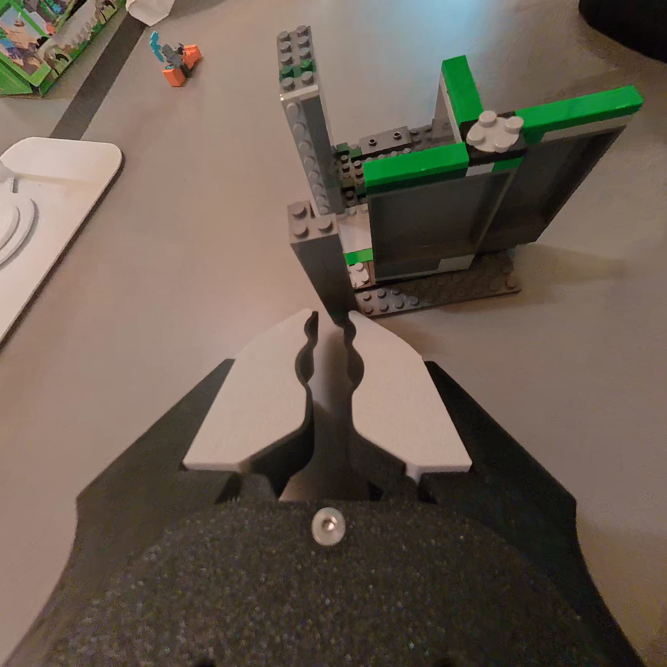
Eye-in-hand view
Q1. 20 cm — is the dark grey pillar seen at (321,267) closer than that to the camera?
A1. Yes

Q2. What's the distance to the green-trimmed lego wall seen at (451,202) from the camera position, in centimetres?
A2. Close to 10.3 cm.

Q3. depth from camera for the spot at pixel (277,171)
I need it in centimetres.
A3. It's 20.7 cm away.

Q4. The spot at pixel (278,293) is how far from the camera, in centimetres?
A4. Roughly 17.2 cm.

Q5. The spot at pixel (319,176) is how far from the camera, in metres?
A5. Somewhere near 0.141 m.

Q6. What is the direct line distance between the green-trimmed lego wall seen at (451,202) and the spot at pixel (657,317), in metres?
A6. Approximately 0.113 m.

